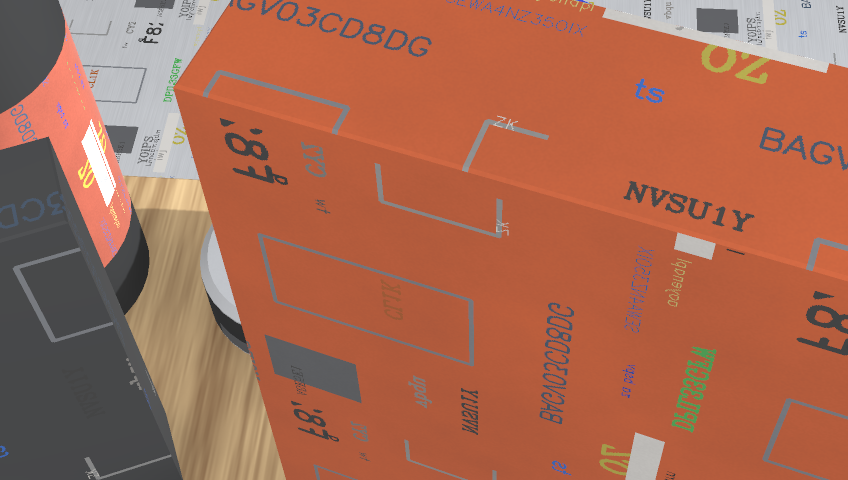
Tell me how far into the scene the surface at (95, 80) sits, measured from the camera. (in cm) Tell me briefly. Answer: It's about 165.2 cm away.
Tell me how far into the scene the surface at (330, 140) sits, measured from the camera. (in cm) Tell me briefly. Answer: It's about 30.1 cm away.
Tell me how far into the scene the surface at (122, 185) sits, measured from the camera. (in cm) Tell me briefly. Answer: It's about 57.9 cm away.
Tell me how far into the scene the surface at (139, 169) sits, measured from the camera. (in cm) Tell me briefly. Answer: It's about 156.5 cm away.
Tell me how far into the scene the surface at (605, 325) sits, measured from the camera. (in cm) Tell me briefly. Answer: It's about 31.9 cm away.
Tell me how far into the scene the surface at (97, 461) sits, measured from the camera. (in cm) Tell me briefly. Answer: It's about 51.6 cm away.
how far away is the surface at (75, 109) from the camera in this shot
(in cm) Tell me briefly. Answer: That's 51.2 cm.
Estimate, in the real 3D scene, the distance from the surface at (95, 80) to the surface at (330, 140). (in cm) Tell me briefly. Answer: Close to 141.8 cm.
